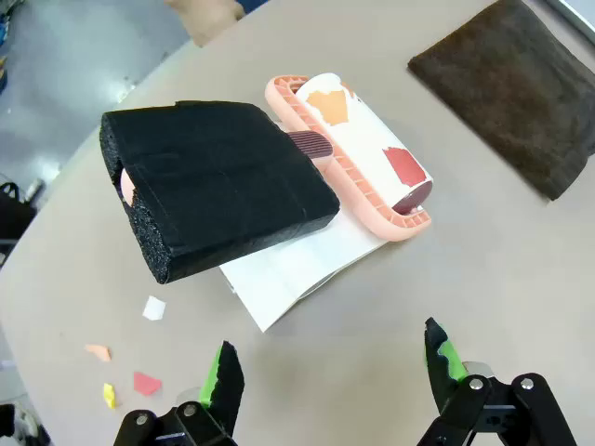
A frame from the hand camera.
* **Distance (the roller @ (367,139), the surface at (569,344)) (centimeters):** 22.9
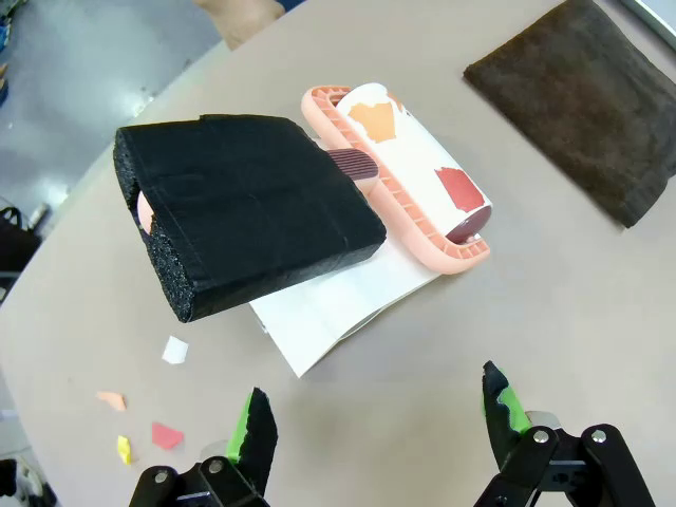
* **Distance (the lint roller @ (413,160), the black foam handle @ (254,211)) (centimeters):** 10.0
